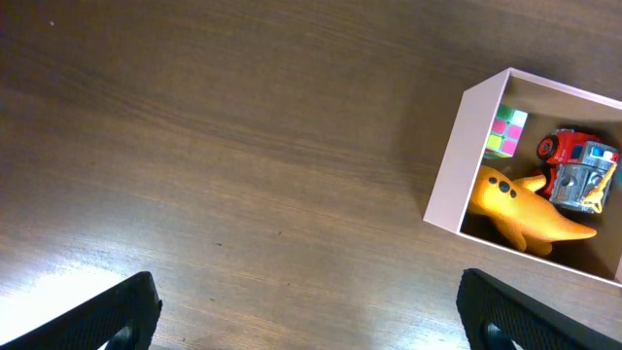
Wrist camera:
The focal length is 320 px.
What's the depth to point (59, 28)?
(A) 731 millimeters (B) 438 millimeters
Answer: (B) 438 millimeters
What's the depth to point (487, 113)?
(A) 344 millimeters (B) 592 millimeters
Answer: (A) 344 millimeters
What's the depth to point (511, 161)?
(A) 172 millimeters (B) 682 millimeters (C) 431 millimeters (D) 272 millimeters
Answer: (C) 431 millimeters
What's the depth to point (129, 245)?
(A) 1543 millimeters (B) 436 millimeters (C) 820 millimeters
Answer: (B) 436 millimeters
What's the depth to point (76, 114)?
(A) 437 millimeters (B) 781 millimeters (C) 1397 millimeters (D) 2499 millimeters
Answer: (A) 437 millimeters
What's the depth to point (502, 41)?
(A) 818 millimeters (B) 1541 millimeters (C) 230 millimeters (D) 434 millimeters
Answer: (D) 434 millimeters
